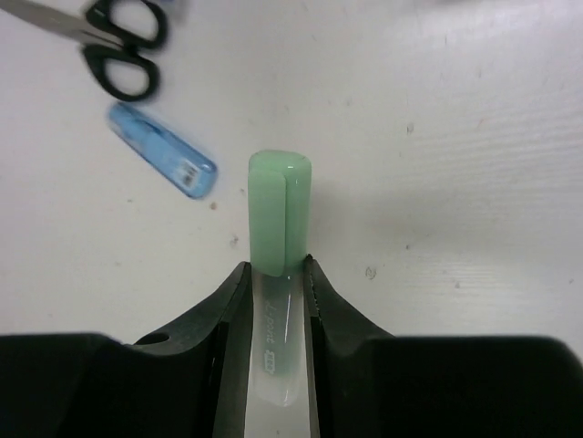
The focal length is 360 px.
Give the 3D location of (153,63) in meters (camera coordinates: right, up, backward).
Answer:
(-0.086, 0.097, -0.220)

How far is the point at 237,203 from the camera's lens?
23.0 cm

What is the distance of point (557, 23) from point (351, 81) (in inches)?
3.58

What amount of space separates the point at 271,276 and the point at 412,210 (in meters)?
0.10

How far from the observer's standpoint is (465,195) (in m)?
0.18

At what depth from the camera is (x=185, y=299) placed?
266 mm

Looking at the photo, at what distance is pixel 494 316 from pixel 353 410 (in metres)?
0.18

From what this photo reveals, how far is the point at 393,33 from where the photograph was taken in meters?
0.17

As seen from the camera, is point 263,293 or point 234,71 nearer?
point 263,293

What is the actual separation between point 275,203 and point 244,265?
0.094ft

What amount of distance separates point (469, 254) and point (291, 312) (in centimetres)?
10.7

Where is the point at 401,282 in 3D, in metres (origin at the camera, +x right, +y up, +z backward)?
(0.062, -0.035, -0.207)

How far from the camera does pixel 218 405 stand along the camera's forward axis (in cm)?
7.7

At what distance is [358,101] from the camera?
0.19m

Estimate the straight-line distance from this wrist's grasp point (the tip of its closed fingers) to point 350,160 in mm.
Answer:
81

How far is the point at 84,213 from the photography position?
0.28 metres

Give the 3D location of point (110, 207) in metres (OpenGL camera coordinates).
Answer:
(-0.136, 0.010, -0.267)

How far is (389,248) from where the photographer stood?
0.20 metres

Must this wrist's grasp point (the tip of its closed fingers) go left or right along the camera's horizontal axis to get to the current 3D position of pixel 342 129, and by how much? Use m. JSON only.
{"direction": "right", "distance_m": 0.032}

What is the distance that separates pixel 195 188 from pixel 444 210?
145mm

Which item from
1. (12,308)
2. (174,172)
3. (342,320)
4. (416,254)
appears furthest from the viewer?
(12,308)

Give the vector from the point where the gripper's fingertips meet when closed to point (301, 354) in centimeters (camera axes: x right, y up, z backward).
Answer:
(0.9, -4.1, -1.4)

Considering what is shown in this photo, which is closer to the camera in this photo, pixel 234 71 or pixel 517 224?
pixel 517 224

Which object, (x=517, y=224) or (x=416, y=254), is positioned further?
(x=416, y=254)

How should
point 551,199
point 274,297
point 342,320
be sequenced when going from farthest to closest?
point 551,199 → point 274,297 → point 342,320

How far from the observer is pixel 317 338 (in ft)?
0.26

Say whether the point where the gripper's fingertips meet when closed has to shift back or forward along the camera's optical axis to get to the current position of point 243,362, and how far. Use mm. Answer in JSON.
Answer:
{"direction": "back", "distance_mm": 38}
